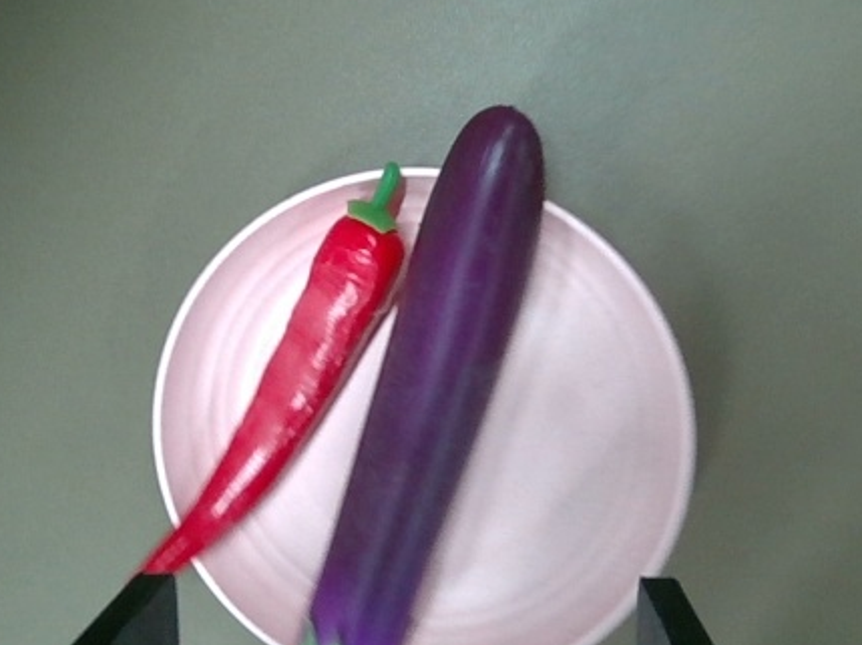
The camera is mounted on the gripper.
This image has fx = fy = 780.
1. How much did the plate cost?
I can't tell the plate's price from a photo.
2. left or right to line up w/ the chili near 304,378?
left
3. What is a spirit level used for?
It is used to check whether a surface is level or upright.
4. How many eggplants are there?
Just one.
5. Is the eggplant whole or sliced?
The eggplant is whole.
